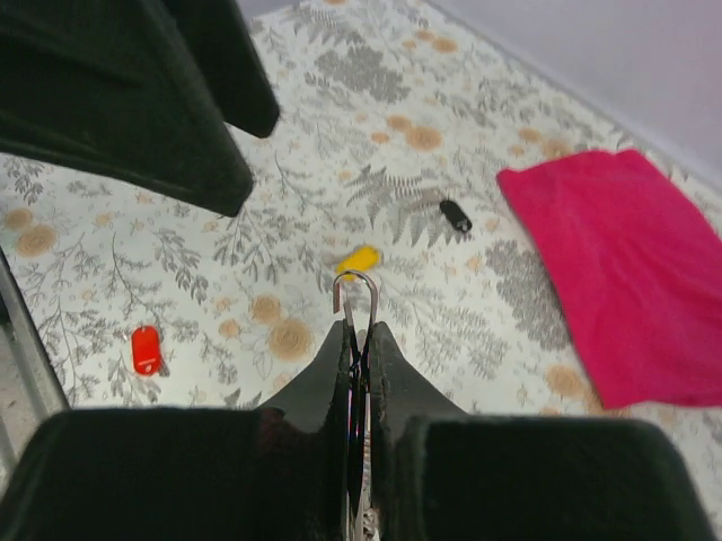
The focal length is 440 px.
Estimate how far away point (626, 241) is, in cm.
45.9
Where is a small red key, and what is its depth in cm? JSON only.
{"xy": [147, 340], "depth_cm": 39.3}
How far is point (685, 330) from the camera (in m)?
0.410
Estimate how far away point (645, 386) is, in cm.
37.9
